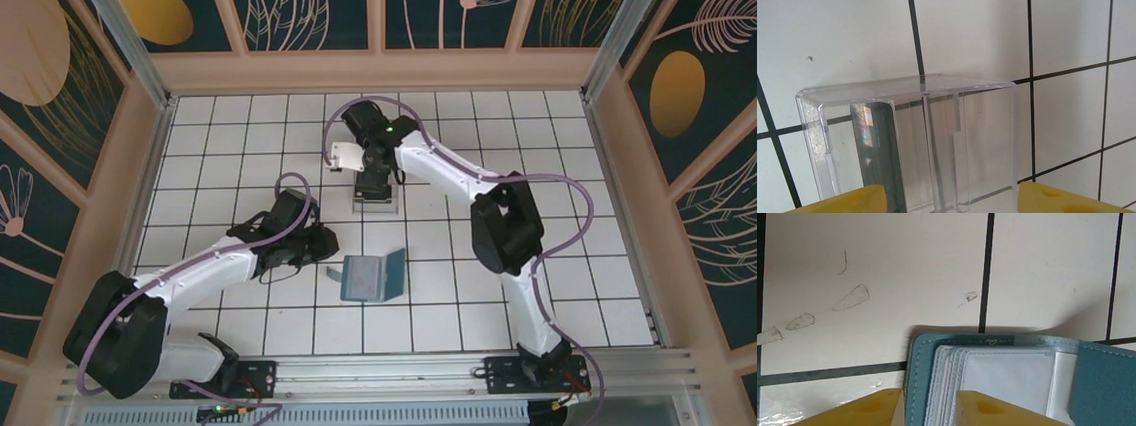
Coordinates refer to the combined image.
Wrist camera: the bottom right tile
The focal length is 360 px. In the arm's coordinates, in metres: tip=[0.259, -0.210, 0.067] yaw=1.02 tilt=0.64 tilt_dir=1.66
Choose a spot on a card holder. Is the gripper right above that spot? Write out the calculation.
Card holder: at (1132, 406)
Going straight down, the gripper lands at: (853, 349)
Offset right in the image ~ 0.126 m
Offset up in the image ~ -0.037 m
Image right, in the arm's axes = (cos(yaw), sin(yaw)) = (cos(1.02), sin(1.02)) = (0.523, 0.852)
Image up, in the arm's axes = (-sin(yaw), cos(yaw)) = (-0.852, 0.523)
Move = offset right * image right + offset up * image up = 0.126 * (0.523, 0.852) + (-0.037) * (-0.852, 0.523) = (0.097, 0.088) m
Target = tip + move = (0.259, -0.210) + (0.097, 0.088) = (0.356, -0.122) m
Distance to move = sqrt(0.097**2 + 0.088**2) = 0.131 m
Lined up (within 0.02 m)? 0.131 >= 0.02, so no
